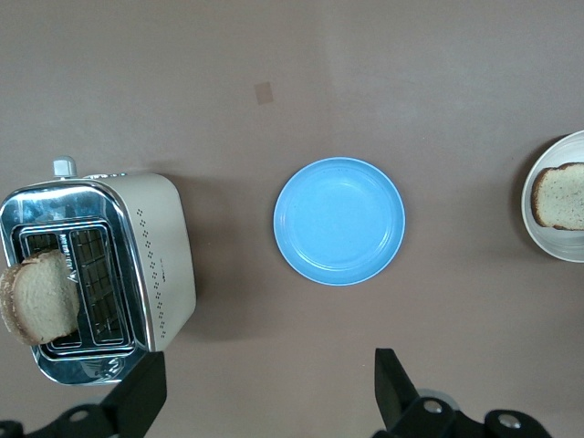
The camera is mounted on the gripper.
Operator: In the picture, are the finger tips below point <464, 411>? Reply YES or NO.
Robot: NO
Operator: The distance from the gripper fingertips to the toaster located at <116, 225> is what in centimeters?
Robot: 29.7 cm
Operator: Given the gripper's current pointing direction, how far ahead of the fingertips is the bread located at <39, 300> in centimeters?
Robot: 21.8 cm
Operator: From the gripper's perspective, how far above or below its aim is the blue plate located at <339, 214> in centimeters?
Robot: 4.1 cm up
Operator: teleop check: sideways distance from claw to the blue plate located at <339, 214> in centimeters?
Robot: 7.9 cm to the right
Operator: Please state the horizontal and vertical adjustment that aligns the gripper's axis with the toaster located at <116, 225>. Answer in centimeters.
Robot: 18.7 cm to the left, 3.9 cm up
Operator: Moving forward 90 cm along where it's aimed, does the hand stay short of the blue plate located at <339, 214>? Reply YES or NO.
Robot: NO
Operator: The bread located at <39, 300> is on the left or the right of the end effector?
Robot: Left
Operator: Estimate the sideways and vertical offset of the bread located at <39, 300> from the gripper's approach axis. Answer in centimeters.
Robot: 27.1 cm to the left, 4.3 cm down
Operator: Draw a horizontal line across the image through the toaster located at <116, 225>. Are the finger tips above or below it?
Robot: Below
